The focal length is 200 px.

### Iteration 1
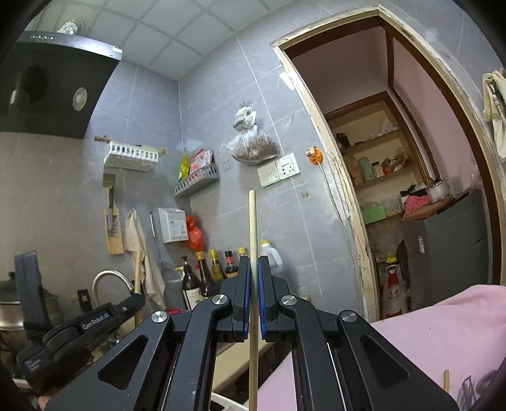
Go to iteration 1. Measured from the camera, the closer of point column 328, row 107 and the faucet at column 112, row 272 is the faucet at column 112, row 272.

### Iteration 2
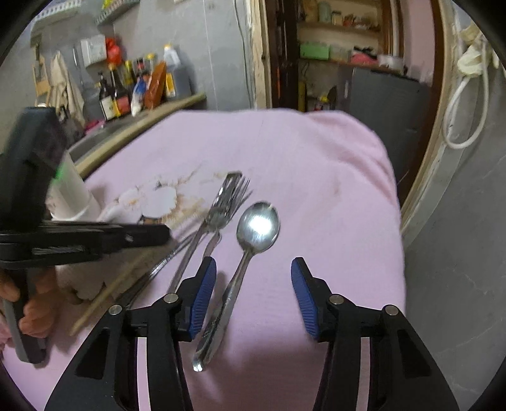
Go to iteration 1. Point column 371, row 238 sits 64.3 in from the camera.
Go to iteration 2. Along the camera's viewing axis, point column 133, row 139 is 17.2 in out.
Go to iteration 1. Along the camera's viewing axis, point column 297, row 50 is 31.0 in out.
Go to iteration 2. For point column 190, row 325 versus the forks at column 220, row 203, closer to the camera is point column 190, row 325.
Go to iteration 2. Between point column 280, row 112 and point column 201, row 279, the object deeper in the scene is point column 280, row 112.
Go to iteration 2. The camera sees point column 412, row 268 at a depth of 26.0 in.
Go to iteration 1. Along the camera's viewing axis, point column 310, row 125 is 27.2 in out.
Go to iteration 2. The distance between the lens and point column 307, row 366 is 3.4 in.
